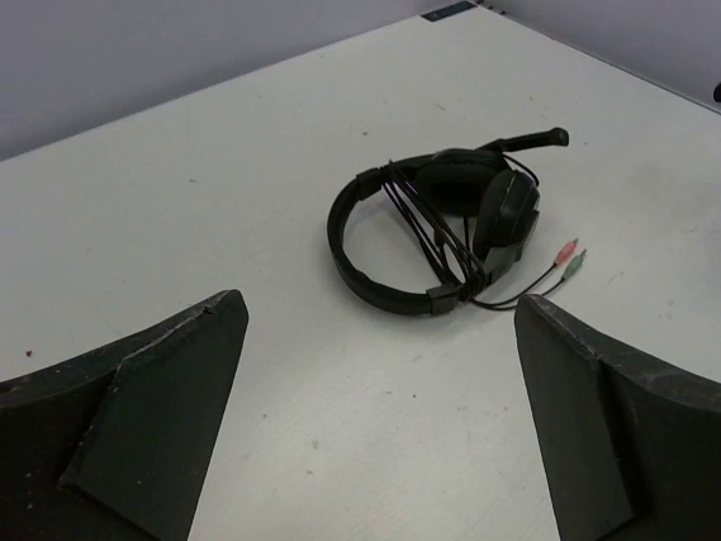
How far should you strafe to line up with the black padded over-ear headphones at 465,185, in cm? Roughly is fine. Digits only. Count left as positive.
-7
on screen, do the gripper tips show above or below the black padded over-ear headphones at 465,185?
below
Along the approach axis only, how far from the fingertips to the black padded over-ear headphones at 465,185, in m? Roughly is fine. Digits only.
0.26
